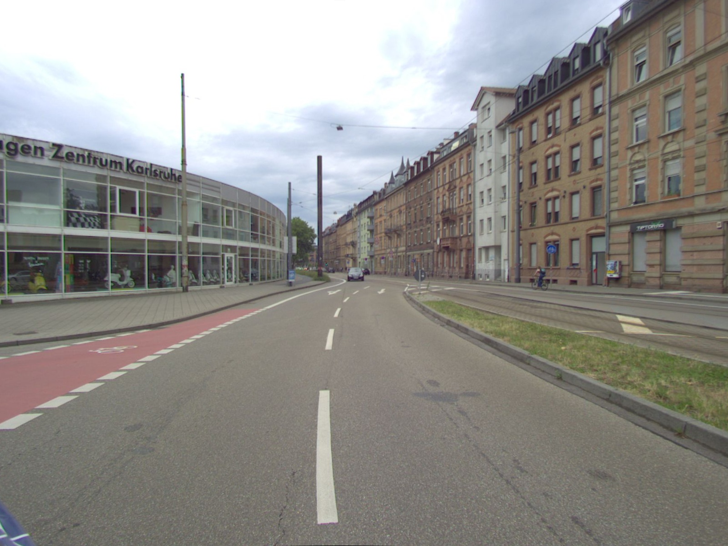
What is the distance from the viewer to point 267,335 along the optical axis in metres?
10.5

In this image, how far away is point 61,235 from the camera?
69.1 ft

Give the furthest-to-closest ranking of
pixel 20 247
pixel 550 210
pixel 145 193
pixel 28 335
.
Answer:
pixel 550 210
pixel 145 193
pixel 20 247
pixel 28 335

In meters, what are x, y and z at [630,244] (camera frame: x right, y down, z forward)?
(16.19, -1.72, 28.40)

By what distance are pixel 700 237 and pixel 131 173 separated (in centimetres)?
2961

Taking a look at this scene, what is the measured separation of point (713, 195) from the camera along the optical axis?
22.9 metres

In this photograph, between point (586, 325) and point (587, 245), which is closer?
point (586, 325)

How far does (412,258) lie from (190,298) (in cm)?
5143

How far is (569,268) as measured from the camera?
33950mm

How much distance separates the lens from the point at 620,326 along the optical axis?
10.8 meters

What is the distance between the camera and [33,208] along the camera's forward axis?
66.4ft

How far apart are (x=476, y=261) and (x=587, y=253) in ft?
56.8

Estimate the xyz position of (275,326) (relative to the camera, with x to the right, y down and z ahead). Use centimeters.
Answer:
(-240, 140, 1228)

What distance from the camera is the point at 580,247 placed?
32704 mm

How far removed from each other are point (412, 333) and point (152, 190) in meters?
22.5

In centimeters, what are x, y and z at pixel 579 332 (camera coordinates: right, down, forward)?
(422, 113, 911)

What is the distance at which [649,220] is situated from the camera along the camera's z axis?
2677cm

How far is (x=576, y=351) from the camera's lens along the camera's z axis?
706 centimetres

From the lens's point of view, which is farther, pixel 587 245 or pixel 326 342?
pixel 587 245

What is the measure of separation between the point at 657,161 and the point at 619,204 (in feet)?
11.4

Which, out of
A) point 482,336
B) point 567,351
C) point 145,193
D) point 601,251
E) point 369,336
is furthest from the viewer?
point 601,251

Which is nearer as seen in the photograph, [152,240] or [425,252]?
[152,240]

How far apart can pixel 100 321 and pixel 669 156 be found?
28.5 m
